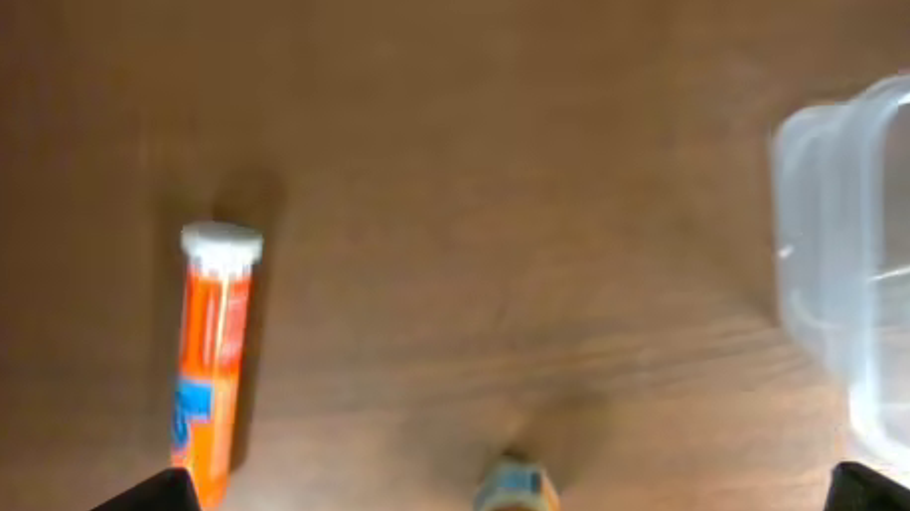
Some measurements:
what's the forward distance to the orange tube from the fingertips along the approach axis
A: 26.9 cm
B: 59.8 cm
C: 18.0 cm
D: 40.1 cm
=> C
How far should you strafe to line up with the orange tube?
A: 14.3 cm left
B: 14.3 cm right
=> A
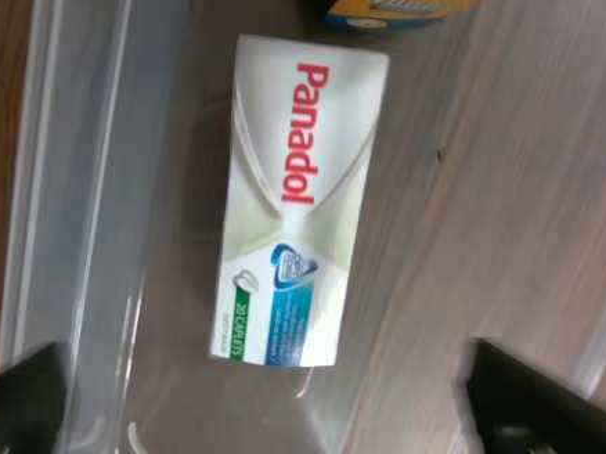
what's the forward distance to the container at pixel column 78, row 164 from the fingertips along the approach axis
A: 10.7 cm
B: 17.8 cm
=> A
How far should you strafe to line up with the container?
A: 8.1 cm left
B: 8.1 cm right
=> A
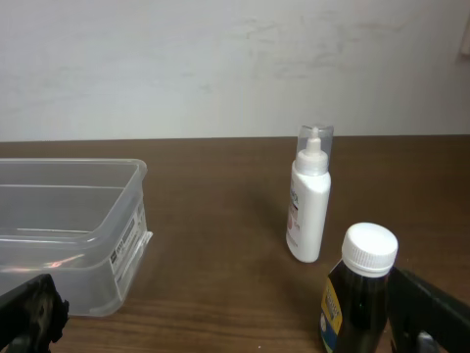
what's the forward distance to the dark bottle at pixel column 358, row 295 from the fingertips along the approach axis
A: 5.1 cm
B: 7.6 cm
=> B
How far should you strafe to line up with the dark bottle at pixel column 358, row 295?
A: 9.3 cm left
B: 9.3 cm right
=> B
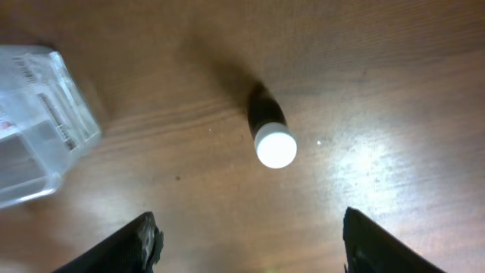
what's the forward distance to the small dark bottle at pixel column 270, row 136 from the fingertips along the approach axis
A: 8.7 cm
B: 16.5 cm
C: 31.3 cm
D: 59.5 cm
=> A
How far should you strafe to line up with the small dark bottle at pixel column 270, row 136?
A: 2.1 cm right
B: 2.1 cm left
=> A
